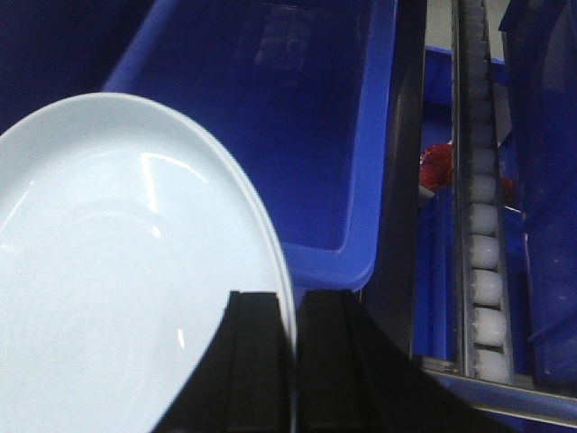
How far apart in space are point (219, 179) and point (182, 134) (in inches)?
0.81

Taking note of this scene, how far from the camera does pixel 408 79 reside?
1.636 ft

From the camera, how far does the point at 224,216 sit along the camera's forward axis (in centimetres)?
15.2

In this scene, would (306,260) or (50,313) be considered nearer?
(50,313)

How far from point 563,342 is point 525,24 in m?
0.354

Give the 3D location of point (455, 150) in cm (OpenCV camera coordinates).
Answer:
(18.9, -5.9, 50.6)

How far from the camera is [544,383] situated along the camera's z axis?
0.355 metres

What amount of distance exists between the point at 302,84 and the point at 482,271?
0.940 feet

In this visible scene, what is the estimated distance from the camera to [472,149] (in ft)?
1.618

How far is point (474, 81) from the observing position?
0.553 m

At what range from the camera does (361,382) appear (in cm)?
8.1

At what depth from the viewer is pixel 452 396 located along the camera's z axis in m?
0.073

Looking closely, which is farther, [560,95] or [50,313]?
[560,95]

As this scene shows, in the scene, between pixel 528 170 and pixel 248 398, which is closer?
pixel 248 398

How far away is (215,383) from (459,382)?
0.338m

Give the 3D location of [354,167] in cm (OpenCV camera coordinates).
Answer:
(3.8, -2.0, 25.1)

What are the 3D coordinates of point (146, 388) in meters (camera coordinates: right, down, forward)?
(-0.048, 0.064, 0.154)

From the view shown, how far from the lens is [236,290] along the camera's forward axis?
14.5 cm

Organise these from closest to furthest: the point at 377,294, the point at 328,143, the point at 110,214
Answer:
the point at 110,214 → the point at 377,294 → the point at 328,143

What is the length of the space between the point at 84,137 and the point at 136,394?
9.7 centimetres

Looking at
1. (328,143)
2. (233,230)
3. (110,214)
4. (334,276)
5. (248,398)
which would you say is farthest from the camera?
(328,143)

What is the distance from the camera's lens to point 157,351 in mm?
154

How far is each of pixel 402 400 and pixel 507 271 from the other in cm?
40.6
